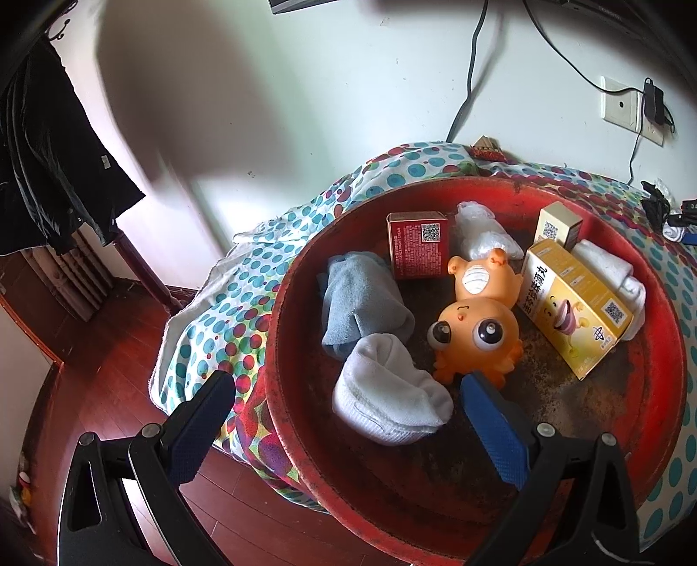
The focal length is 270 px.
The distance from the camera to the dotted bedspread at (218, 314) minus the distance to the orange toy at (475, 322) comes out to 27.7 centimeters.
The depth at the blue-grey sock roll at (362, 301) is 15.2 centimeters.
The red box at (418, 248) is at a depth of 18.4 centimeters.
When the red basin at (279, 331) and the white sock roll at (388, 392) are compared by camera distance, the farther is the red basin.
